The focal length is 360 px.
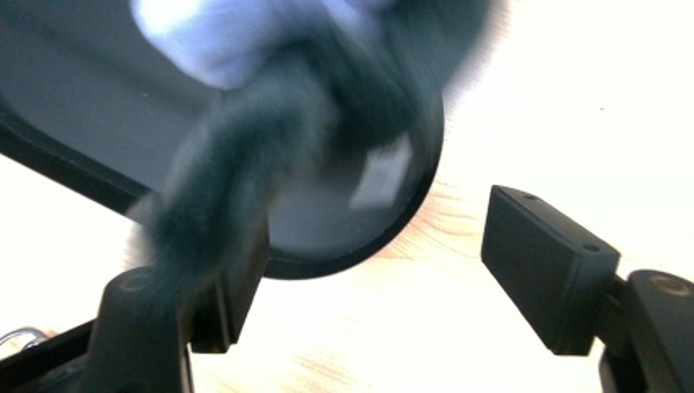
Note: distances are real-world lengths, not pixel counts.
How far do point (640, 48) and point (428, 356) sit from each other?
203 millimetres

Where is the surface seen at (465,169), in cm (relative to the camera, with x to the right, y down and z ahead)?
(6.6, -1.5, 19.7)

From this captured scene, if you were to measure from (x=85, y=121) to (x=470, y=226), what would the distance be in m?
0.230

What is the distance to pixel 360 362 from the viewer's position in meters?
0.206

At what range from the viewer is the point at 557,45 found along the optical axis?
0.190 meters

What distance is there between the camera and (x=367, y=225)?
20.0 centimetres

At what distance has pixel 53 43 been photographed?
204mm

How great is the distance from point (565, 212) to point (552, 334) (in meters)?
0.145

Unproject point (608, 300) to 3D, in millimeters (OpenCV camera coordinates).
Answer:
(51, 20, 68)

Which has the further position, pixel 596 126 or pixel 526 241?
pixel 596 126

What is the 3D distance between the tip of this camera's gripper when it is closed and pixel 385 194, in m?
0.087

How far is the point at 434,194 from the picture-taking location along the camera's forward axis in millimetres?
199

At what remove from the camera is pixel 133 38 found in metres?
0.201

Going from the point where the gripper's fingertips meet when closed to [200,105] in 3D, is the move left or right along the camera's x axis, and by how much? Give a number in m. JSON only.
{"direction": "left", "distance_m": 0.092}

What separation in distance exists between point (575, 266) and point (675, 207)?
0.598 feet

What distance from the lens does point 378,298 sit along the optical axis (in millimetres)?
203

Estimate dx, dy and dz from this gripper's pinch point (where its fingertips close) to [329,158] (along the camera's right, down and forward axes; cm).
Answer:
(-1.8, -2.8, 8.6)

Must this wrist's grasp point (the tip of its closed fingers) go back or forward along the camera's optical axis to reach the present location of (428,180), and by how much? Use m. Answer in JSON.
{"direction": "forward", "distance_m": 0.081}

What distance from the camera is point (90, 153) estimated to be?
0.208 metres

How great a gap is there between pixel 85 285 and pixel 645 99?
0.336 meters

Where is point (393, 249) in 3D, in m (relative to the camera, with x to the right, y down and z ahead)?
(0.027, 0.030, 0.201)

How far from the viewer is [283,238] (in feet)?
0.669

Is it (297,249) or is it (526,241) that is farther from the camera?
(297,249)

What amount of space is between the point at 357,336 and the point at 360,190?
0.084 meters
